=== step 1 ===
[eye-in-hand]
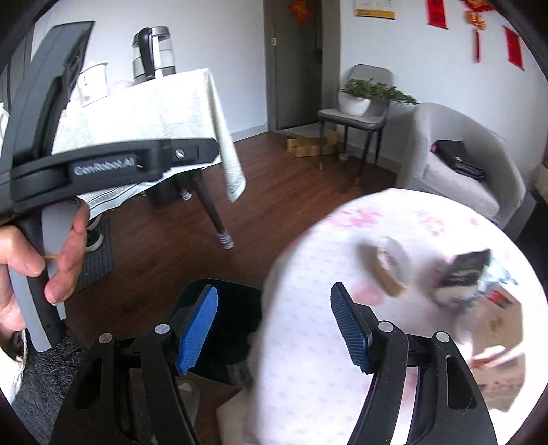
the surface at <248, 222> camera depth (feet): 3.5
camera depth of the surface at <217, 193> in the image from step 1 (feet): 4.2
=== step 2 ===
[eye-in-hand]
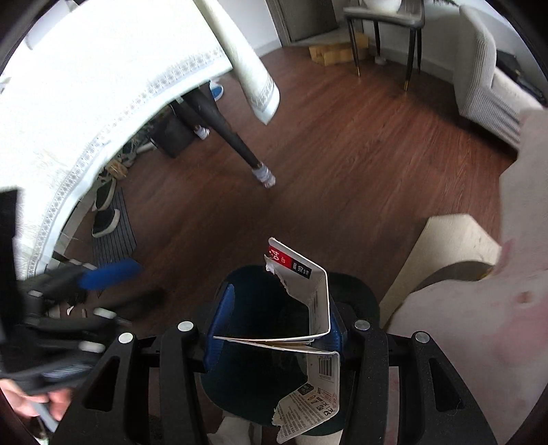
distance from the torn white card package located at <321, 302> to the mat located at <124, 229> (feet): 3.6
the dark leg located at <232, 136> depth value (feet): 1.7
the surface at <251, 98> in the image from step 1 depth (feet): 6.2
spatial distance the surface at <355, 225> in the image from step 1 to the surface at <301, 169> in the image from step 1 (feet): 4.4
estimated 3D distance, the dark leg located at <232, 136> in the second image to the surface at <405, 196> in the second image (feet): 1.8
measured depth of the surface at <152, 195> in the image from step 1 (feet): 3.7
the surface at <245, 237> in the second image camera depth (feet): 2.1
